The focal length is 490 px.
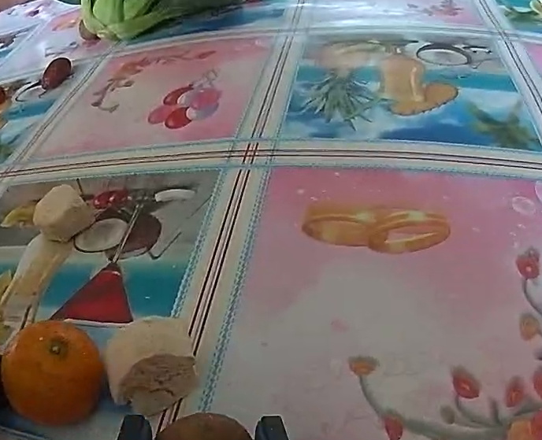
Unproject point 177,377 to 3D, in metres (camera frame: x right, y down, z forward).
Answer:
(-0.026, 0.044, 0.130)

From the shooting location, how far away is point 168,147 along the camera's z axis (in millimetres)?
232

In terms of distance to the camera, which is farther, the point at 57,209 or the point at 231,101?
the point at 231,101

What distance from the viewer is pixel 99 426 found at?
0.431 ft

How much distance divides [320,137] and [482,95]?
9.4cm

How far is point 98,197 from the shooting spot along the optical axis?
0.697 feet

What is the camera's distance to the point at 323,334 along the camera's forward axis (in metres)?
0.145

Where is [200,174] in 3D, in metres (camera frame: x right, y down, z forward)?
(-0.030, -0.020, 0.212)

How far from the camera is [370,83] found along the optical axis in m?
0.248

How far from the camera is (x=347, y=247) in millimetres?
169

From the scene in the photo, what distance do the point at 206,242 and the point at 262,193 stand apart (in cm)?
3.2

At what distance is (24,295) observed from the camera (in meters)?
0.177

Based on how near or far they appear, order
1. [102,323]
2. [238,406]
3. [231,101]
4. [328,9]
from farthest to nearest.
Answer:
[328,9]
[231,101]
[102,323]
[238,406]

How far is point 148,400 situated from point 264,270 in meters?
0.060

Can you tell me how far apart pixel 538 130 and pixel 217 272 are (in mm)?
166

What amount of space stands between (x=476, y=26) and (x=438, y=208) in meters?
0.195

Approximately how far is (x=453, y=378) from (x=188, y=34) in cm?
30.5

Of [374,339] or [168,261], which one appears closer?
[374,339]

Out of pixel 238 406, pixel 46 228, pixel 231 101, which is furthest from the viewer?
pixel 231 101

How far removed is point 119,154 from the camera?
0.777 feet

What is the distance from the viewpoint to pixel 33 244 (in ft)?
0.653

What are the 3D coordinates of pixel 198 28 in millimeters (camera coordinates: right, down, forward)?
(-50, -148, 350)
